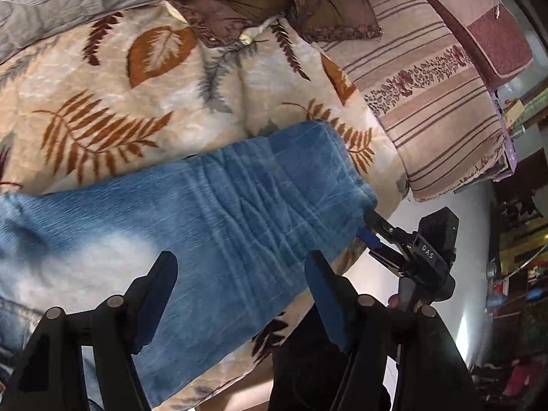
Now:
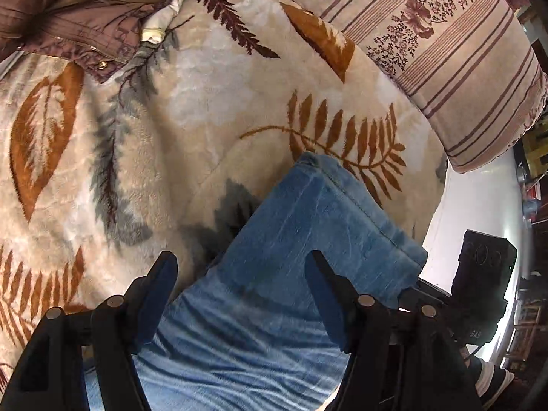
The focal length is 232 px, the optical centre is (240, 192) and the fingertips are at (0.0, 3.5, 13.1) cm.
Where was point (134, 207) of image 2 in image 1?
[226, 99]
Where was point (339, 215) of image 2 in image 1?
[328, 150]
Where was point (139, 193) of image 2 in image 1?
[230, 96]
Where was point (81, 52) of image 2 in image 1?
[202, 24]
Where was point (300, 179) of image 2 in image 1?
[311, 122]
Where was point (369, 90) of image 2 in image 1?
[357, 114]
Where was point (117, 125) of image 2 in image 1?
[219, 68]
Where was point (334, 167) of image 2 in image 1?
[329, 125]
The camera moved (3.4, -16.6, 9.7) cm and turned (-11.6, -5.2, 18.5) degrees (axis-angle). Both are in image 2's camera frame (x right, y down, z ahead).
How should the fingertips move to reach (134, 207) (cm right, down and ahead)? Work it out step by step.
Match in image 1: (226, 99)
Lens distortion: small
With the camera's turn undone = (226, 99) rotated by (11.6, 5.2, -18.5) degrees = (207, 48)
Parallax in y = 48 - 207 = -159 px
Pixels from centre = 48 - 192 = -144 px
Depth = (focal length * move down - pixels from centre * move ahead) / parallax = (232 * (-16.6) - (-144) * 9.7) / (-159) = (-3851.2 - (-1396.8)) / (-159) = -2454.4 / (-159) = 15.4 cm
Right of the camera: about -7.6 cm
Down from the camera: about 1.0 cm
From the fingertips = (right, down, depth) - fingertips = (-7.6, 1.0, 15.4) - (0.0, 3.5, 13.1) = (-7.6, -2.5, 2.3) cm
Is that point where the fingertips would close? no
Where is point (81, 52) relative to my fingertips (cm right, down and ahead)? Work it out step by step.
Match in image 1: (202, 24)
Lens distortion: too large to triangulate
Estimated depth: about 17.1 cm
Right of the camera: about -17.1 cm
Down from the camera: about -15.1 cm
From the fingertips = (right, down, depth) - fingertips = (-17.1, -15.1, 17.1) - (0.0, 3.5, 13.1) = (-17.1, -18.6, 4.0) cm
Is that point where the fingertips would close? no
